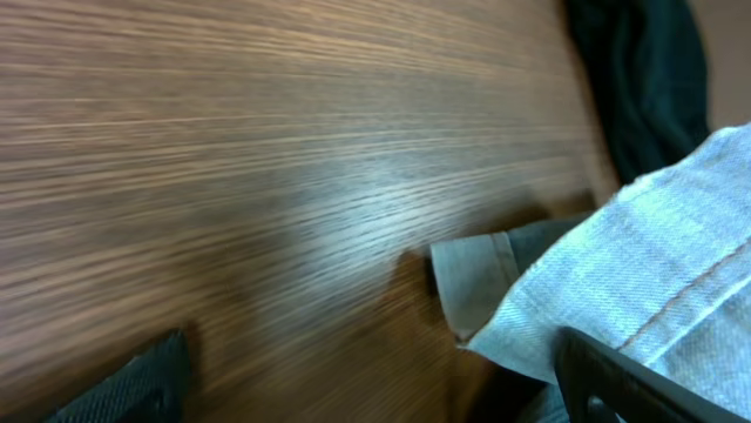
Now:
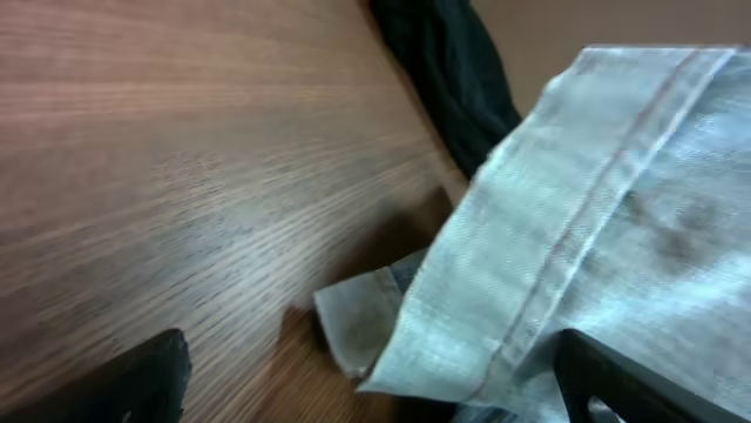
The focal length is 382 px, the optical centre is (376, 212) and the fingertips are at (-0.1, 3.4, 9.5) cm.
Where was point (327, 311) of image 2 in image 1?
[441, 265]
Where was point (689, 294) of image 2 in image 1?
out of view
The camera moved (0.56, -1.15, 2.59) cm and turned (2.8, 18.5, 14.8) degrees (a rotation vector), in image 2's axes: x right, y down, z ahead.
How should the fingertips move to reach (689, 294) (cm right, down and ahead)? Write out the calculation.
Match in image 1: out of view, so can't triangulate
Depth ≈ 8.9 cm
Right of the camera = (x − centre x) × depth ÷ focal length = (689 − 376) × 8.9 ÷ 382 = 7.3 cm
Down from the camera = (y − centre y) × depth ÷ focal length = (294 − 212) × 8.9 ÷ 382 = 1.9 cm
From the fingertips = (right, down, depth) − fingertips = (7.3, 1.9, 8.9) − (-0.1, 3.4, 9.5) = (7.4, -1.5, -0.6) cm
Between the fingers? no
